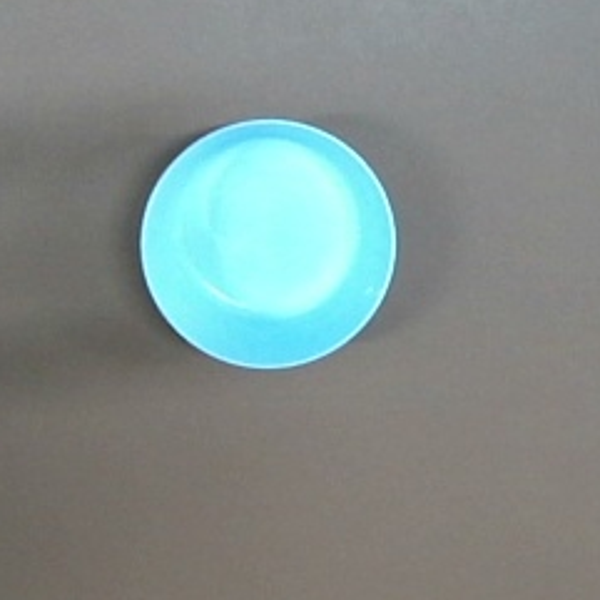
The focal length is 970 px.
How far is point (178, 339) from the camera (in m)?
0.51
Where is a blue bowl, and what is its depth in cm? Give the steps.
Pixel: (270, 225)
Edges: (143, 243), (394, 243)
Size in the image = 394 − 143 = 251 px
True size ≈ 12.3 cm
Depth = focal length × true size / size in the image = 970 × 12.3 / 251 = 47.5 cm
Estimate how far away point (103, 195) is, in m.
0.49
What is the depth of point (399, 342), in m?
0.52
